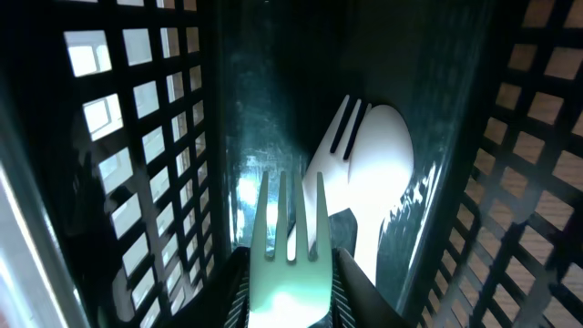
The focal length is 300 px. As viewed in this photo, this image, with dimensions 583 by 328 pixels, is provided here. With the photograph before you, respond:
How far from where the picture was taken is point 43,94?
1.82 inches

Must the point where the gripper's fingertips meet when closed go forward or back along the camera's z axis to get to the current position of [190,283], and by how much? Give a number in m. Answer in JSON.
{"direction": "forward", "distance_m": 0.019}

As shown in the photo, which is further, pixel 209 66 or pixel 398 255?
pixel 398 255

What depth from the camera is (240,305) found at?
3.27 inches

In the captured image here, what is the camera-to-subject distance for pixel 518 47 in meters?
0.093

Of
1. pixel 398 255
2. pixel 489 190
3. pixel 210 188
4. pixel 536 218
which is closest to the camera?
pixel 536 218

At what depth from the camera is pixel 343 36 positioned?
0.112 meters

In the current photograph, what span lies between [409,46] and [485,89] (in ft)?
0.105

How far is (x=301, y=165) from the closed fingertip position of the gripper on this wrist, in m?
0.052

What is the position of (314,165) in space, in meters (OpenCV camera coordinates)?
(0.011, 0.001, 0.131)

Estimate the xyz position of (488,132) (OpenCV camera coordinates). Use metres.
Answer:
(0.072, -0.011, 0.106)

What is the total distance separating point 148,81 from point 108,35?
16 millimetres

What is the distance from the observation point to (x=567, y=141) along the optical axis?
7.6 centimetres

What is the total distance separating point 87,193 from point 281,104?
0.265 ft

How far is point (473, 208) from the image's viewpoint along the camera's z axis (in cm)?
11.4

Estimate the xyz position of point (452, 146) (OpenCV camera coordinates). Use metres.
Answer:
(0.070, -0.007, 0.127)

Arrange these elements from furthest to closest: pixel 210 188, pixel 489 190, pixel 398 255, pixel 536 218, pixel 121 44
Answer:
pixel 398 255, pixel 210 188, pixel 489 190, pixel 536 218, pixel 121 44

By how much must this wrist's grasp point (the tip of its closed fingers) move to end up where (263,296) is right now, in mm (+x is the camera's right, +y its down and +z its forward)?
(-7, 3, -12)

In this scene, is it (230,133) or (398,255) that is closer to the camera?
(230,133)

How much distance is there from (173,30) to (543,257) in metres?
0.122

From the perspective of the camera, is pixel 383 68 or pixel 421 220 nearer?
pixel 383 68

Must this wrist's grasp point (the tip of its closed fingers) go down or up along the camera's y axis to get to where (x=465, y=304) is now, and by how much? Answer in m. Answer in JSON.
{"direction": "down", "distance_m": 0.021}

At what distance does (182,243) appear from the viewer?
0.103 metres

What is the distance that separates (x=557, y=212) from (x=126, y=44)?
11.5 centimetres

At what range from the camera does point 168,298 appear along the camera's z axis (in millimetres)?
96

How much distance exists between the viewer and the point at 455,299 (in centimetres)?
12.2
